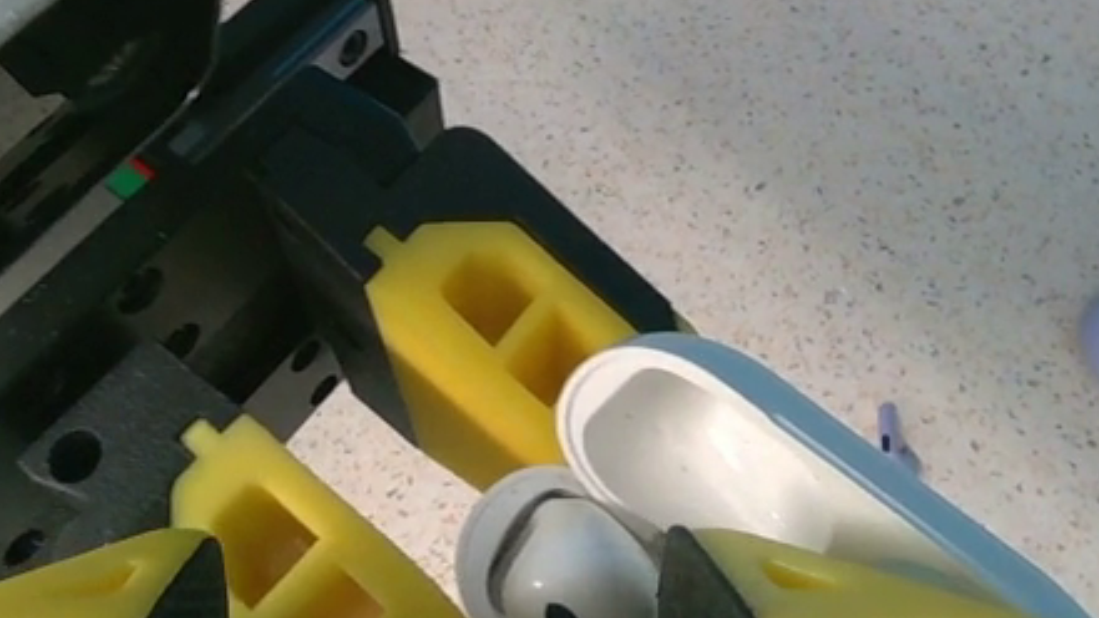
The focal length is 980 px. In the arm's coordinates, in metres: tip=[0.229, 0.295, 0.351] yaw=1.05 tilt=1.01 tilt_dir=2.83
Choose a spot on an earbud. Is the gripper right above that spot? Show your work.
Earbud: at (576, 584)
Spot straight below the gripper: (474, 594)
Error right in the picture ≈ 0.012 m
Error up in the picture ≈ 0.000 m
Picture right, in the arm's axes = (cos(yaw), sin(yaw)) = (cos(1.05), sin(1.05)) = (0.498, 0.867)
Picture up, in the arm's axes = (-sin(yaw), cos(yaw)) = (-0.867, 0.498)
Move = error right × picture right + error up × picture up = 0.012 × (0.498, 0.867) + 0.000 × (-0.867, 0.498) = (0.006, 0.010) m
Target = tip + move = (0.229, 0.295) + (0.006, 0.010) = (0.235, 0.305) m
Length of the move = √(0.006² + 0.010²) = 0.012 m
Lined up (within 0.02 m)? 0.012 < 0.02, so yes
